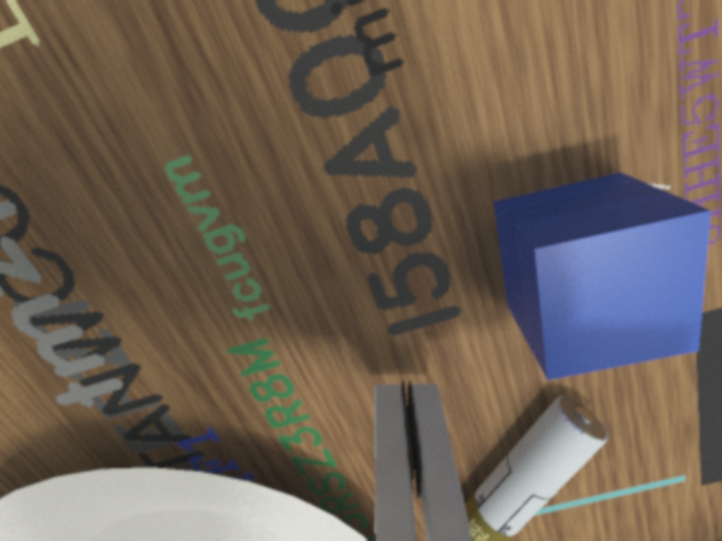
Operator: How far away does point (253, 368) sit from the point where this was shot? Measure in m.
Robot: 0.142
Operator: Estimate how far from the lens the cube near (603, 272) is. Measure in m.
Robot: 0.086
Operator: Can you tell how far the battery near (534, 471) is from the camera? Measure in m.
Robot: 0.136
Operator: Say the depth of point (140, 209). Measure in m.
Robot: 0.120
Operator: please estimate depth for point (360, 17)
Measure in m.
Robot: 0.098
